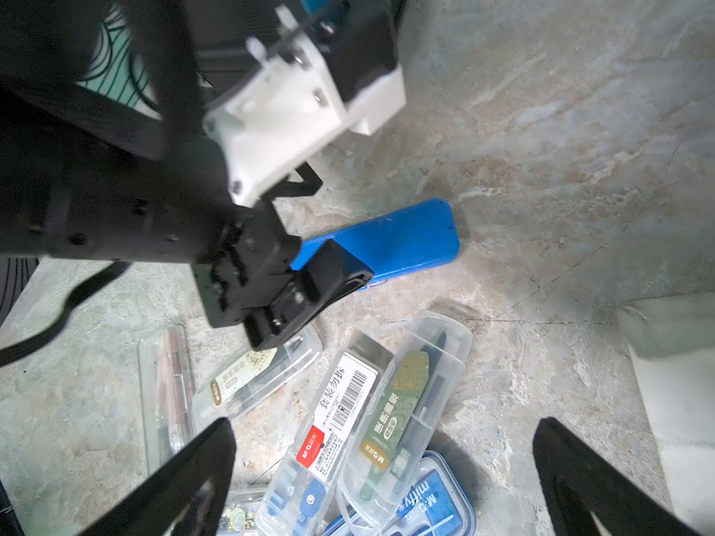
**Question:** Would a move to the left bring the gripper in line with the blue case at 402,242?
**Answer:** no

**Question:** Tell me how far the end effector's fingertips are from the barcode label at 351,380. Use a full sentence.
**Answer:** The barcode label at 351,380 is located 5.3 inches from the end effector's fingertips.

**Question:** How much further along its pointing direction must the tool tip go to reach the level of the blue case at 402,242? Use a full sentence.
**Answer:** Along the gripper's pointing direction, the blue case at 402,242 lies ahead of the fingertips by 6.5 inches.

